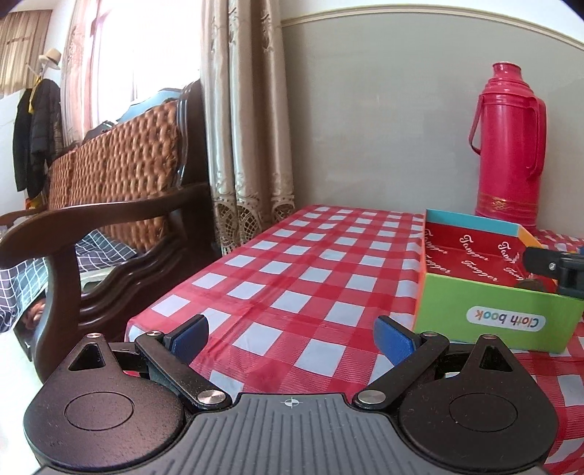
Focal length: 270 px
the wooden wicker-backed chair at (110,205) camera distance - 41.6 cm
depth reading for the curtain at (248,128) - 54.3 cm
measured distance the point at (472,67) to the curtain at (248,128) - 52.4 cm
camera range to the point at (421,301) - 18.0 cm
distant one of the point at (441,261), the point at (66,160) - The point at (66,160)
